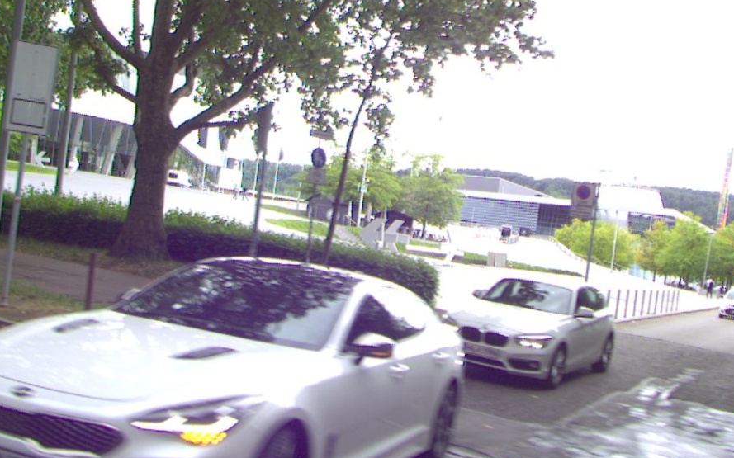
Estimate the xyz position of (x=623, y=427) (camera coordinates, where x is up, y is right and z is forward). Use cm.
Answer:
(-216, 291, 914)

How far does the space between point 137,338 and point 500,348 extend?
735cm

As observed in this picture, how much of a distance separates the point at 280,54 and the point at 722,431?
14.9 m

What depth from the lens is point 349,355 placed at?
4.70 metres

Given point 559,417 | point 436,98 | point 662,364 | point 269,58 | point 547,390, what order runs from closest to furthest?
point 559,417 → point 547,390 → point 662,364 → point 436,98 → point 269,58

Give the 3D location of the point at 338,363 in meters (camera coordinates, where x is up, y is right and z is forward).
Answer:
(-0.73, -0.16, 4.57)

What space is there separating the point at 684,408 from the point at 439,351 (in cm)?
607

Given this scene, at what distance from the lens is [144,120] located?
66.7ft

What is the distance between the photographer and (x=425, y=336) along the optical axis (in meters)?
6.20

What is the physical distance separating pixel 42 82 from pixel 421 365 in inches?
322

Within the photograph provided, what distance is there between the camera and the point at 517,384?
11.2m

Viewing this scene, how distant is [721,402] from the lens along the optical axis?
11804 millimetres

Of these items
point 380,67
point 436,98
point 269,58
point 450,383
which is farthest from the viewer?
point 269,58

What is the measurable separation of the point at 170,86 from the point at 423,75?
6.65m

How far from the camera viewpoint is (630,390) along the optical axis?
11885mm

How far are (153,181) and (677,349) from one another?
13.0 metres

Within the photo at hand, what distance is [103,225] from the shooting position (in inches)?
890

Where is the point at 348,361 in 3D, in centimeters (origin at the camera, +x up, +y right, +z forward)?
(-74, -10, 471)

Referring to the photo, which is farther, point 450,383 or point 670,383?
point 670,383

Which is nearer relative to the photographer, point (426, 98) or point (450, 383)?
point (450, 383)

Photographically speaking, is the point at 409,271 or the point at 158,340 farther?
the point at 409,271

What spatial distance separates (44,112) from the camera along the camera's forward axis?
38.0 ft

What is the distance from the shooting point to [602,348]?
1293 cm
